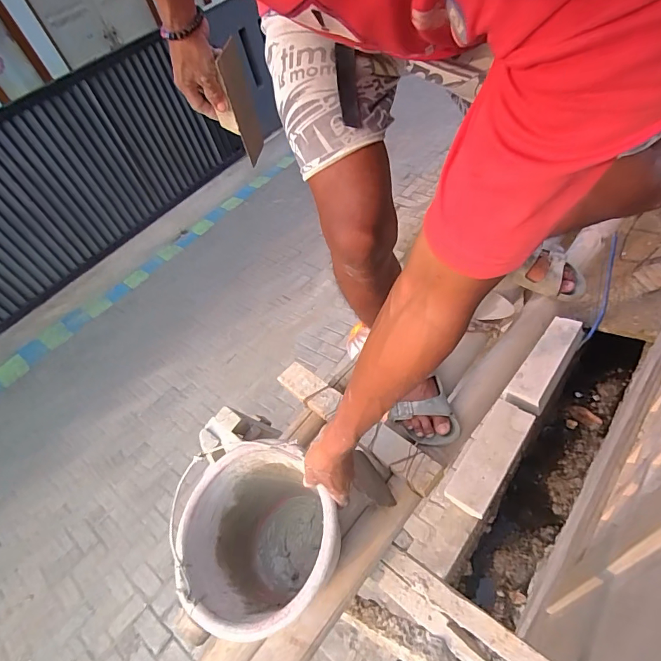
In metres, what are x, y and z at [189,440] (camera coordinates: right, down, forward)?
(-0.829, 0.647, 2.443)

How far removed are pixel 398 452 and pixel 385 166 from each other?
47.0 cm

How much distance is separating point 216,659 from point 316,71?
0.805 m

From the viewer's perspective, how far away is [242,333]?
2868mm

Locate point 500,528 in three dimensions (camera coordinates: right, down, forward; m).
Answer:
(0.855, 0.996, 2.084)

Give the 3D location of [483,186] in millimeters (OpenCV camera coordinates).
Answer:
(95, -90, 259)

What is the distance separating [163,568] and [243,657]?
1715mm

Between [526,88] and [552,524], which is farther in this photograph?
[552,524]

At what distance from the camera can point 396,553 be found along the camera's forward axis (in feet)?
2.328

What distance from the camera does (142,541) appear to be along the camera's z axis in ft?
7.023

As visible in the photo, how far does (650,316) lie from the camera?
2.110 metres

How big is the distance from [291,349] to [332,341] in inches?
11.22

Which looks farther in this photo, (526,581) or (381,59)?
(526,581)

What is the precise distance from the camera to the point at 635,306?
2.196 m

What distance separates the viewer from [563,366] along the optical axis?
214.9 cm

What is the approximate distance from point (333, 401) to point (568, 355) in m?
1.788

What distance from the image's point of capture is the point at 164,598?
6.380 feet

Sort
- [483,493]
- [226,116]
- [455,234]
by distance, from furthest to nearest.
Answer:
[483,493] > [226,116] > [455,234]

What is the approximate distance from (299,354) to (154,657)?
165.5cm

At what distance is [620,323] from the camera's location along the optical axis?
217.9cm

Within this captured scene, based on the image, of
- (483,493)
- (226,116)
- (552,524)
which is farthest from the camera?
(552,524)

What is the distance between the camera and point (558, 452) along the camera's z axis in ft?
7.371

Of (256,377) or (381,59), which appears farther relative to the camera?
(256,377)
